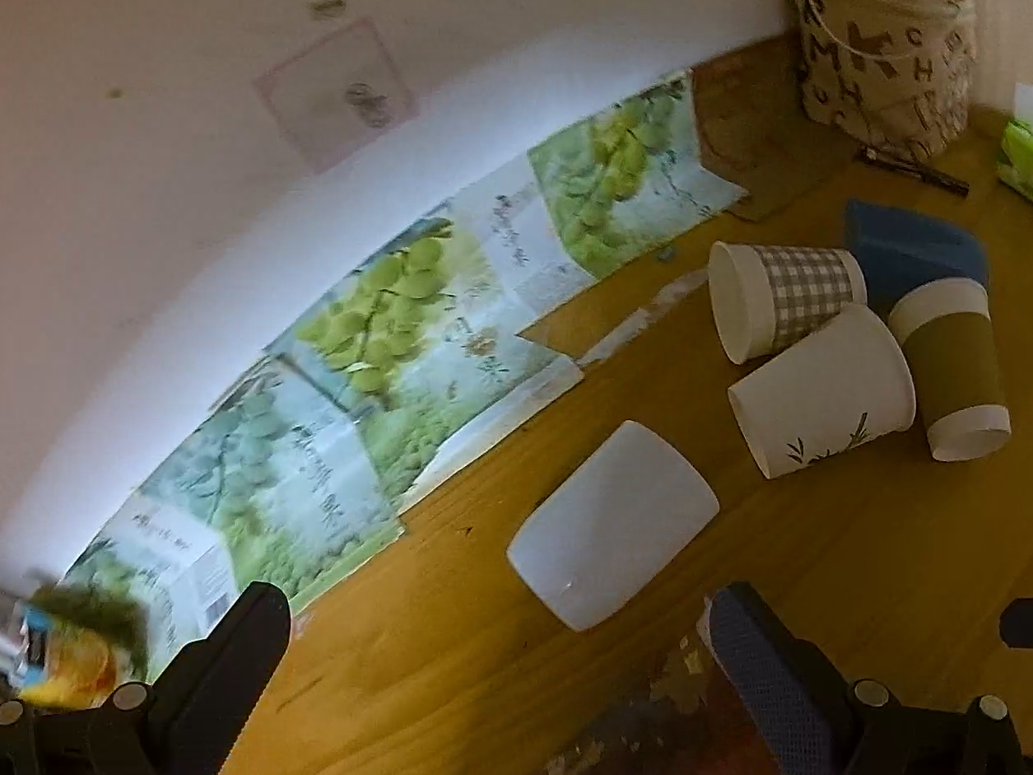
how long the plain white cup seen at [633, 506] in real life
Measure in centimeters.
around 8.9 cm
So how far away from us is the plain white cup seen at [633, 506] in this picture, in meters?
Its depth is about 0.216 m.
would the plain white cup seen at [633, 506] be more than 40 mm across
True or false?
True
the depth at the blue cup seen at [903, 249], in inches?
8.0 in, roughly.
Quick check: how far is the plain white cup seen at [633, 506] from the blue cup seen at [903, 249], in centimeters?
Around 22.2 cm.
